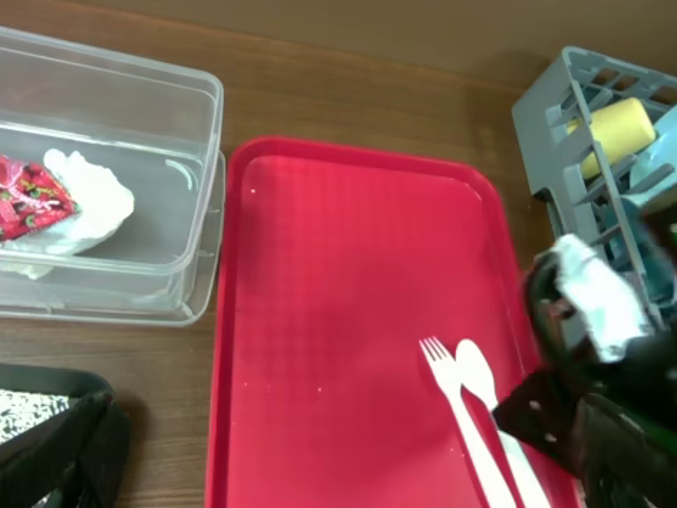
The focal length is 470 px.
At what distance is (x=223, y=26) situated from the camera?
0.567 m

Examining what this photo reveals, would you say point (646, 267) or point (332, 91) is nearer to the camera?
point (646, 267)

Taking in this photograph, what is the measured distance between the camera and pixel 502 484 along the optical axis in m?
0.370

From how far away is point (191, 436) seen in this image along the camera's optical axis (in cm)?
34.0

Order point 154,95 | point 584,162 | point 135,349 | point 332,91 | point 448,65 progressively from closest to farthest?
point 135,349, point 154,95, point 584,162, point 332,91, point 448,65

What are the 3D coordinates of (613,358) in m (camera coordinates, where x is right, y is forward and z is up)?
(0.152, 0.251, -0.057)

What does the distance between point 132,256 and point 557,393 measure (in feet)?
1.108

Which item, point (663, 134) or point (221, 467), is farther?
point (663, 134)

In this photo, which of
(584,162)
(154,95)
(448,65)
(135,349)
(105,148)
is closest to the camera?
(135,349)

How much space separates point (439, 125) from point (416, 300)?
0.256 metres

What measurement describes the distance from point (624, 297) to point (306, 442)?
244 millimetres

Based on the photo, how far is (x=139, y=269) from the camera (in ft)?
0.944

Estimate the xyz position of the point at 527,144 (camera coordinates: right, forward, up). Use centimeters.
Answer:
(24.4, 59.3, 14.2)

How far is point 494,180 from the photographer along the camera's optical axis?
56.1 centimetres

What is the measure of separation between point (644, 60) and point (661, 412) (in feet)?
2.021

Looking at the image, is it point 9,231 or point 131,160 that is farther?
point 131,160

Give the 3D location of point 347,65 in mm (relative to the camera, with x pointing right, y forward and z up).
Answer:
(12, 594, 242)

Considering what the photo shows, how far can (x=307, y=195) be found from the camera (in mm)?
472

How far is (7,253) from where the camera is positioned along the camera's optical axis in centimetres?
27.7

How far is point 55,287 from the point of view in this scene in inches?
14.09

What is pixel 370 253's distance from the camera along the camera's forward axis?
18.03 inches

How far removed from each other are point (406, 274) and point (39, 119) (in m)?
0.372

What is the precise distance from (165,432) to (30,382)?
3.81 inches
